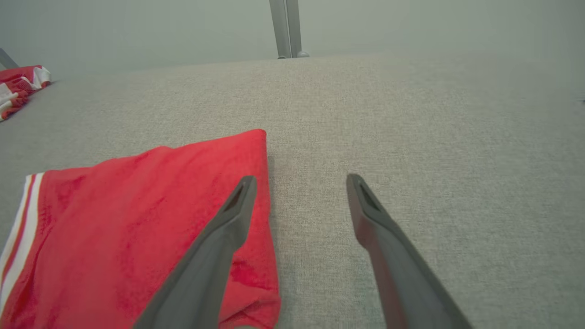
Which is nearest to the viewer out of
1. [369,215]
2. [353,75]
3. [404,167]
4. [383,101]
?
[369,215]

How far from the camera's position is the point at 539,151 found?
0.206 m

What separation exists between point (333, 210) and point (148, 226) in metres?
0.138

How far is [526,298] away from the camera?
0.138m

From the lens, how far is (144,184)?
0.179 m

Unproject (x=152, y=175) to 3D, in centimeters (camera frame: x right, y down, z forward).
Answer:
(-11.5, 0.9, 18.4)

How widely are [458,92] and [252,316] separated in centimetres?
32.4

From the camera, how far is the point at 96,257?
149 millimetres

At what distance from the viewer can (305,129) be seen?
0.810ft

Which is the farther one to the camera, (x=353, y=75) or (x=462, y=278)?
(x=353, y=75)

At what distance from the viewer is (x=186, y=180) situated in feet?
0.573

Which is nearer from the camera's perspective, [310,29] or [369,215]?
[369,215]

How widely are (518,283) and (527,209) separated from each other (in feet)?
0.208

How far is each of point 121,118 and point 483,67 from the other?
0.513 metres

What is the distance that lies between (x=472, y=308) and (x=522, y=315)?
3.1 centimetres

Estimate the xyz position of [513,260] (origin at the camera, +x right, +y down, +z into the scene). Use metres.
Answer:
(0.156, 0.068, 0.152)

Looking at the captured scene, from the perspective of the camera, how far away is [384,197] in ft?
0.618

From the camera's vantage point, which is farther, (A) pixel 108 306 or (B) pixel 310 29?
(B) pixel 310 29

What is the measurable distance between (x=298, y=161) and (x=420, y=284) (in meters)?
0.166

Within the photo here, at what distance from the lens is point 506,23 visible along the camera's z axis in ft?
1.829

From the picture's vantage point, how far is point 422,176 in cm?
19.8

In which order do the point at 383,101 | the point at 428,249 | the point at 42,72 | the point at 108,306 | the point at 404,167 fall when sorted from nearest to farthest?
the point at 108,306 → the point at 428,249 → the point at 404,167 → the point at 383,101 → the point at 42,72

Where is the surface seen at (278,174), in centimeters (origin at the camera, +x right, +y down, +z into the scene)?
(-1.2, 0.9, 21.1)
